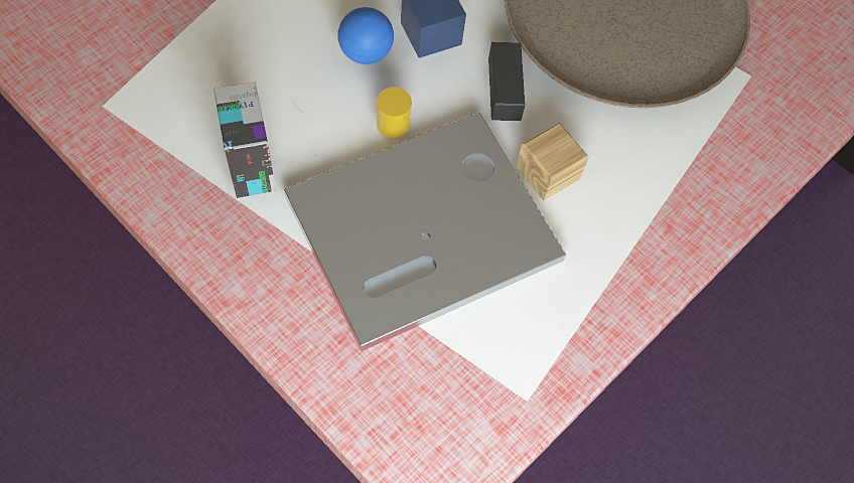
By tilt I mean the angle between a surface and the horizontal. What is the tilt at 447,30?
90°
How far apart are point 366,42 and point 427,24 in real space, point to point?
5 centimetres
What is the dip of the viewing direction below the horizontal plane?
64°
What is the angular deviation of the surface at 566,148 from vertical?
90°
